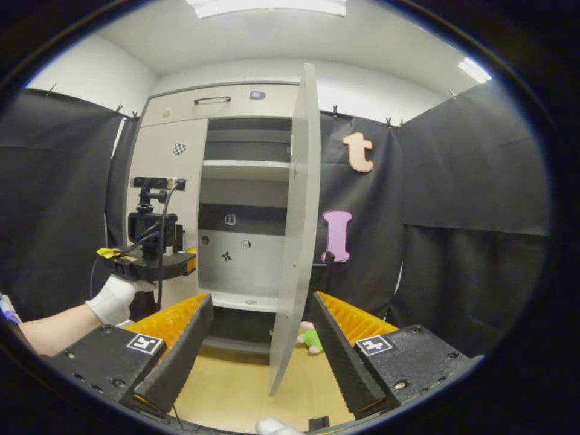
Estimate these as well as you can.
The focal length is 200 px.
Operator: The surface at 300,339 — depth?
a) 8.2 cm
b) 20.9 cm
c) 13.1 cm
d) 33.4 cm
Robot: d)
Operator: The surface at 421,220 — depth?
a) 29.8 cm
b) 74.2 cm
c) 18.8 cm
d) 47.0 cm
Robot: d)
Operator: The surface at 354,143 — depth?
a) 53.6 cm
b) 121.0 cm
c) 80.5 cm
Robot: a)
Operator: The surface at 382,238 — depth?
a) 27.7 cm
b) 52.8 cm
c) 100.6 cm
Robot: b)
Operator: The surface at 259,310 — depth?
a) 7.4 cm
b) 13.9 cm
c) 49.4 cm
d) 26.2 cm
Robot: d)
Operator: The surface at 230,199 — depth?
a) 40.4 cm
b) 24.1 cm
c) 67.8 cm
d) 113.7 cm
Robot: a)
